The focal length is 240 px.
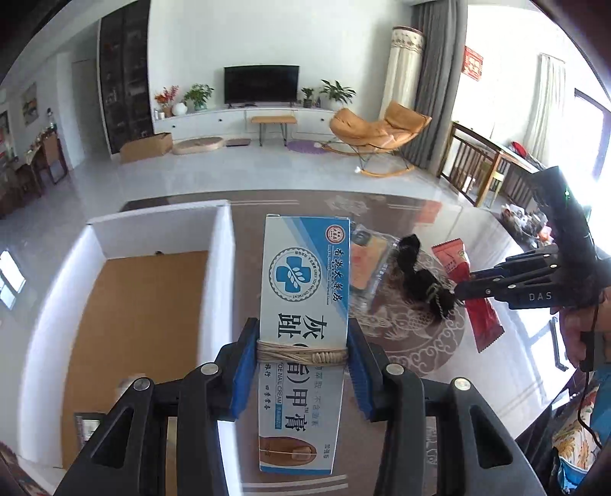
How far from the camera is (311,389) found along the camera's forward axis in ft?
0.326

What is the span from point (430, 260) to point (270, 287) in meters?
0.501

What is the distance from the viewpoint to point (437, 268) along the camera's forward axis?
0.472m

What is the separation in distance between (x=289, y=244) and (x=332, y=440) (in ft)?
0.353

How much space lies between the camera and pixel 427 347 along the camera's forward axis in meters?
0.333

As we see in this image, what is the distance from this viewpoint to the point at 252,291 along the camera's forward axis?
15.33 inches

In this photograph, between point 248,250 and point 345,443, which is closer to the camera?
point 345,443

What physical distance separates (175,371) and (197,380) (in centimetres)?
27.0

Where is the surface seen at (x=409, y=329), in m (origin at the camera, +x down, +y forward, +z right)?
(0.122, 0.356, 0.186)

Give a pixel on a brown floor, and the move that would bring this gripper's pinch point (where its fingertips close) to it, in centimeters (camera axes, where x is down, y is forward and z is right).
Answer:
[149,305], offset (4.6, 20.3, -25.5)

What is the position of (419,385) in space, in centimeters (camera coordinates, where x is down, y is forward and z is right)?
(4.3, 6.3, 4.0)

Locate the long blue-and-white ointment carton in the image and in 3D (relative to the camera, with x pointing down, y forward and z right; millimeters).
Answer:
[306,290], at (15, 106, 3)

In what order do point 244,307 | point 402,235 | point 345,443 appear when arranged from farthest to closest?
point 402,235
point 244,307
point 345,443

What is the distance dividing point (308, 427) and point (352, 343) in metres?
0.053

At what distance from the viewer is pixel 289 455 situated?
95mm

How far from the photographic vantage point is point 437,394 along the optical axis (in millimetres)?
62

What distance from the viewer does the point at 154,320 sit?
1.034ft

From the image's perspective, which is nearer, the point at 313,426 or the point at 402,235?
the point at 313,426

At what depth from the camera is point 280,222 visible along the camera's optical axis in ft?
0.365
